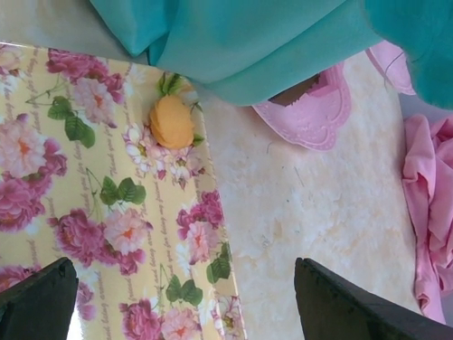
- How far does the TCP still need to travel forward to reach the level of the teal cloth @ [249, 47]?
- 11.5 centimetres
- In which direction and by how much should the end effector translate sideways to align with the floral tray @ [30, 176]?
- 8.9 centimetres to the left
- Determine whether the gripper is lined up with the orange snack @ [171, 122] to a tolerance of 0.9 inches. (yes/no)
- no
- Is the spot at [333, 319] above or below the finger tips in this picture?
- below
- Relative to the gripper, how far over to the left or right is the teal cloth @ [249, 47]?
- 3.3 centimetres to the right
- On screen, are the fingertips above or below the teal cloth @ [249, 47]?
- below
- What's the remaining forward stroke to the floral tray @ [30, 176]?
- 8.1 centimetres
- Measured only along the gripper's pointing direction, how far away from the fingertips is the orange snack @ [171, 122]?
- 15.5 centimetres
